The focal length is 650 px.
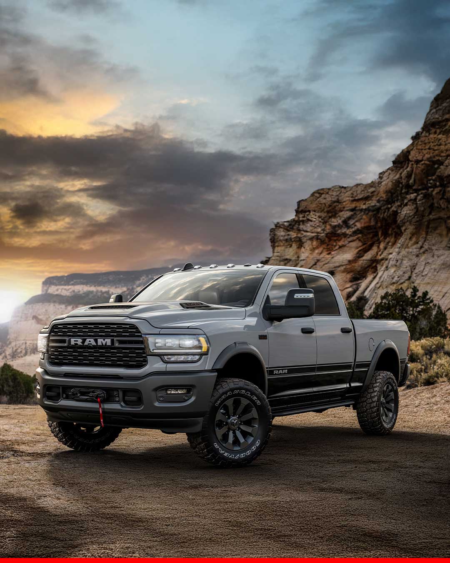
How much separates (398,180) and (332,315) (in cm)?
4404

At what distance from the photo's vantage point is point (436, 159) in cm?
4684

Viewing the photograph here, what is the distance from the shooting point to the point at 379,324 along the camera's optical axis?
9.85 metres

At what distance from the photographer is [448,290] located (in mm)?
41219

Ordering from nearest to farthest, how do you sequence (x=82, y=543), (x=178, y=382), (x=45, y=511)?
(x=82, y=543), (x=45, y=511), (x=178, y=382)

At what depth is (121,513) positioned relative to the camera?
494 cm

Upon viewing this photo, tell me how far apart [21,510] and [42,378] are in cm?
254

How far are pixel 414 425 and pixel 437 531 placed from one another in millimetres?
7245

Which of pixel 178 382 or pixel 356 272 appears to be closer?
pixel 178 382

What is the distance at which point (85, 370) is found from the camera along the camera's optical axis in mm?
6926

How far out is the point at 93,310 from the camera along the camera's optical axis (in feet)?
23.9

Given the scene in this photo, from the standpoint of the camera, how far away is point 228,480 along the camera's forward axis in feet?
20.4

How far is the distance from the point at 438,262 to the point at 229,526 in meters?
41.7

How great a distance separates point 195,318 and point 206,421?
1.09 m

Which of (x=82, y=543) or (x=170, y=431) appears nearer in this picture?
(x=82, y=543)

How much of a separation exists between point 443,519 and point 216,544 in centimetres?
185

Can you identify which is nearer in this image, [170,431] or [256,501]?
[256,501]

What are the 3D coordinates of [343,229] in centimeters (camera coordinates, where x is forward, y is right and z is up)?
(5316, 969, 429)

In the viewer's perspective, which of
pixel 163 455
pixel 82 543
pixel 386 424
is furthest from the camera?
pixel 386 424

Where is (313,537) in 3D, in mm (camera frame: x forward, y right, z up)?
(4352, 595, -1717)

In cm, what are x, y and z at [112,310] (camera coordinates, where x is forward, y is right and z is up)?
(717, -124, -32)

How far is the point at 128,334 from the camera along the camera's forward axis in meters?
6.70

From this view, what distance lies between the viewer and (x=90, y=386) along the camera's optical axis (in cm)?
684
